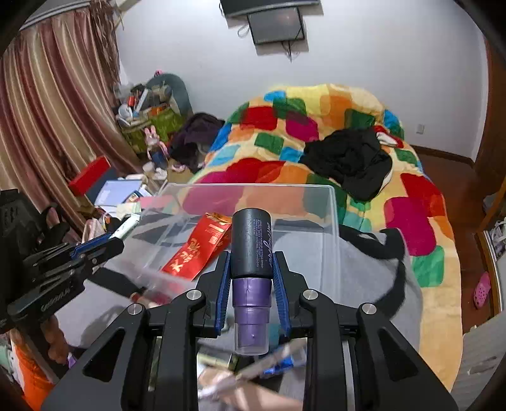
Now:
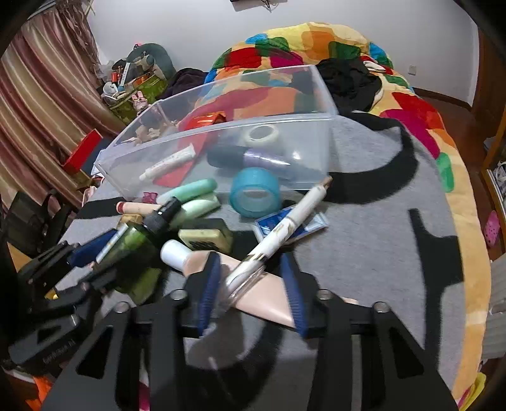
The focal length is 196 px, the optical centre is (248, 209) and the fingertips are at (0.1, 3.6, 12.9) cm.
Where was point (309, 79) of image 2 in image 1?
[324, 205]
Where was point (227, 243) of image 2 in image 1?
[233, 364]
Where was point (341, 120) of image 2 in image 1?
[345, 248]
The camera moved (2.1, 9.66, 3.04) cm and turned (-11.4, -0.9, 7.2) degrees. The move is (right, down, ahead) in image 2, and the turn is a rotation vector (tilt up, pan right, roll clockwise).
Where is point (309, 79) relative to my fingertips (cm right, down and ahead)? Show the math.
Match in image 1: (324, 205)
Lens distortion: too large to triangulate
Estimated depth ≈ 20.5 cm
Right of the camera ≈ 8.0 cm
Down from the camera ≈ -17.1 cm
From the fingertips = (right, down, depth) − fingertips = (8.0, -17.1, 20.5) − (0.1, 3.6, 12.9) = (7.9, -20.7, 7.6) cm
Is that point where the fingertips would close? no
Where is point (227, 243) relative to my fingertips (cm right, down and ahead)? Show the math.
Match in image 1: (233, 364)
Lens distortion: too large to triangulate
Estimated depth ≈ 14.2 cm
Right of the camera = (x − centre x) × depth ÷ focal length = (227 − 248) × 14.2 ÷ 196 = -1.5 cm
Down from the camera = (y − centre y) × depth ÷ focal length = (243 − 209) × 14.2 ÷ 196 = 2.5 cm
From the fingertips = (right, down, depth) − fingertips = (-1.5, 2.5, 14.2) − (0.1, 3.6, 12.9) = (-1.6, -1.1, 1.3) cm
Is that point where the fingertips would close? no
